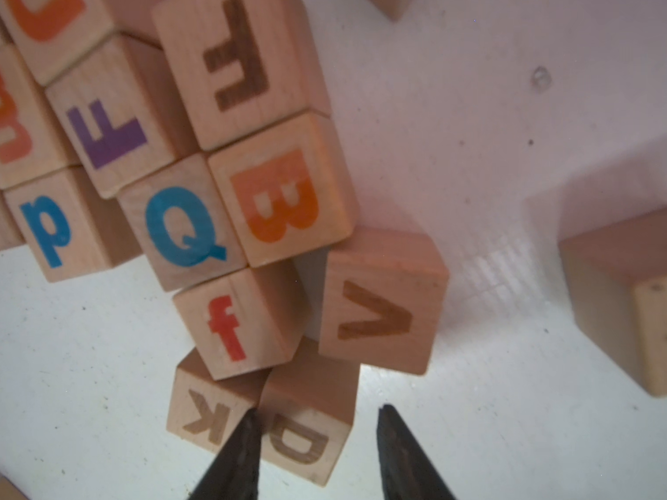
distance from pixel (379, 248) to pixel (161, 427) (millimeters): 153
more distant: pixel (161, 427) or pixel (379, 248): pixel (161, 427)
distance camera to pixel (426, 73) (millimeters): 86
pixel (300, 96) range from camera (millimeters): 66
camera range to pixel (258, 342) (millimeters): 89
true distance pixel (598, 137) to pixel (258, 342) (millimeters): 110
straight-line distance pixel (426, 73) to pixel (300, 96) (millimeters): 42
pixel (102, 60) z-depth (millimeters): 72
